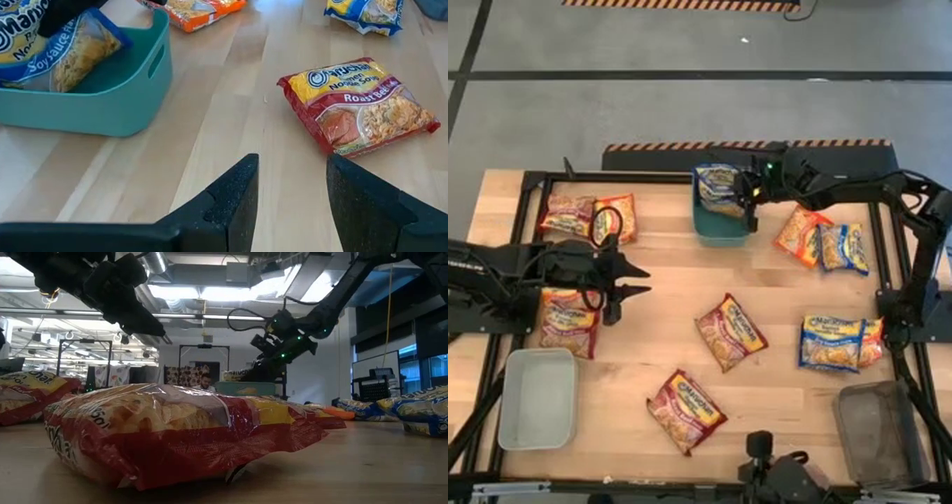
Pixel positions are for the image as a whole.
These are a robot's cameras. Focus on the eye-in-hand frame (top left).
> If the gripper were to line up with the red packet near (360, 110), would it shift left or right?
Easy: right.
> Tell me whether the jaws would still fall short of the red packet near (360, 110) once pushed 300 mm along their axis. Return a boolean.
False
